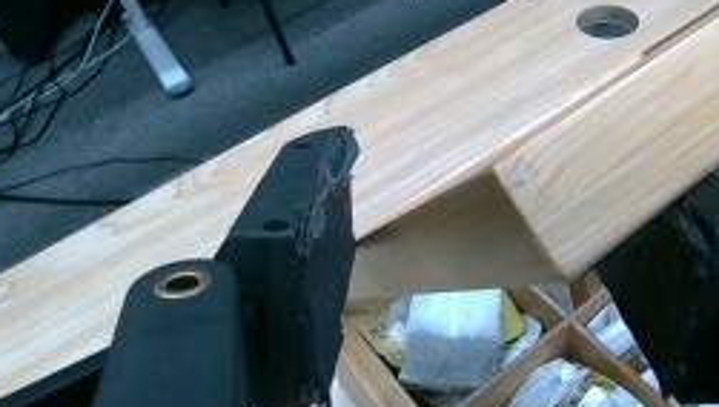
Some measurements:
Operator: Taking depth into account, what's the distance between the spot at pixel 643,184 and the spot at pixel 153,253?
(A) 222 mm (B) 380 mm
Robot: (B)
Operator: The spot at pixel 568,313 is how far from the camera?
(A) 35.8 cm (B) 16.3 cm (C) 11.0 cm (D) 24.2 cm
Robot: (D)
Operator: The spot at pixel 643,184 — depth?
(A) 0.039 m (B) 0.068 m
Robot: (B)
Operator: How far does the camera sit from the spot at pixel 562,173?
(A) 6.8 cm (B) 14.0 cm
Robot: (A)
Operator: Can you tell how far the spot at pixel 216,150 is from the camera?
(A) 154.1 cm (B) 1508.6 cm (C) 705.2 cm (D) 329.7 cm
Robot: (A)
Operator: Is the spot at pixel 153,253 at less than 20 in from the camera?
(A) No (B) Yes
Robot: (B)
